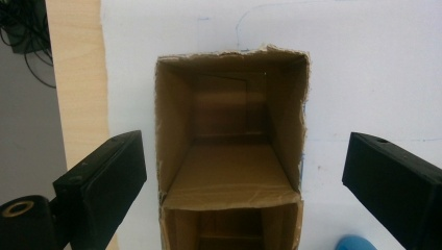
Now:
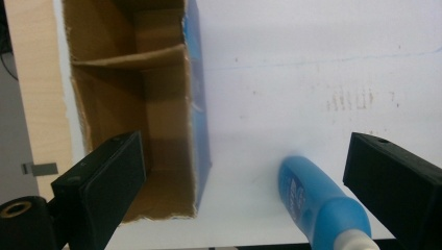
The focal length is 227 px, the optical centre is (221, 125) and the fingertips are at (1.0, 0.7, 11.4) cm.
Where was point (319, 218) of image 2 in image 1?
out of view
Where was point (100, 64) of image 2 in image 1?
[197, 209]
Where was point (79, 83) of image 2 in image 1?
[167, 224]
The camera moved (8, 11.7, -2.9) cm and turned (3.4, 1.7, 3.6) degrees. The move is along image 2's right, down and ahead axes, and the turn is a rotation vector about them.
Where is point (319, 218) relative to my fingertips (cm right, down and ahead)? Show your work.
Match in image 1: out of view, so can't triangulate
Depth by eye ~ 20.4 cm
Right of the camera = (x - centre x) * depth / focal length = (319 - 221) * 20.4 / 227 = 8.8 cm
Down from the camera = (y - centre y) * depth / focal length = (218 - 125) * 20.4 / 227 = 8.4 cm
From the fingertips = (right, down, depth) - fingertips = (8.8, 8.4, 20.4) - (1.0, 0.7, 11.4) = (7.8, 7.7, 9.0) cm
If I closed now, would that point be between the fingertips? no
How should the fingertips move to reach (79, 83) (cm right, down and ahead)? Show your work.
Match in image 1: (167, 224)
Lens distortion: small
Corrected for the turn = (167, 224) rotated by (-3.4, -1.7, -3.6) degrees = (165, 245)
Disparity in y = 245 - 83 = 162 px
Pixels from centre = 245 - 125 = 120 px
Depth = (focal length * move down - pixels from centre * move ahead) / disparity = (227 * 11.7 - 120 * (-2.9)) / 162 = (2655.9 - (-348)) / 162 = 3003.9 / 162 = 18.5 cm
Right of the camera = (x - centre x) * depth / focal length = (79 - 221) * 18.5 / 227 = -11.6 cm
Down from the camera = (y - centre y) * depth / focal length = (83 - 125) * 18.5 / 227 = -3.4 cm
From the fingertips = (right, down, depth) - fingertips = (-11.6, -3.4, 18.5) - (1.0, 0.7, 11.4) = (-12.6, -4.1, 7.1) cm
If I closed now, would that point be between the fingertips? no
